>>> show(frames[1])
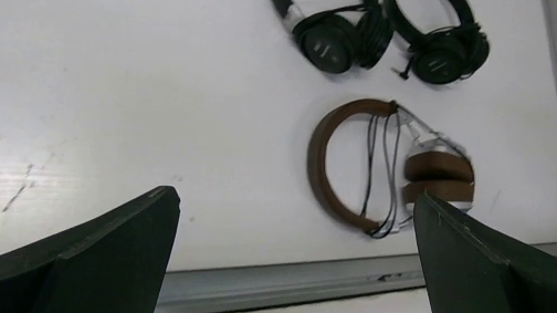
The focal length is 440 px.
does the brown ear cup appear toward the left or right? right
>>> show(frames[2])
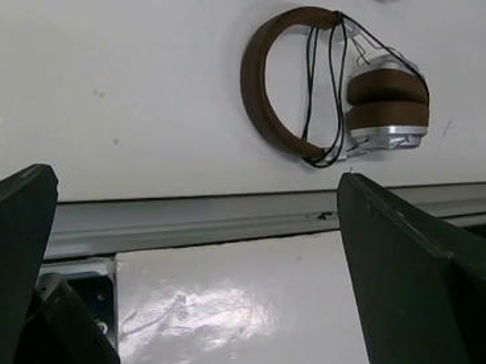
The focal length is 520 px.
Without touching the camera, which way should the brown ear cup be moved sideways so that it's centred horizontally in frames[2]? left
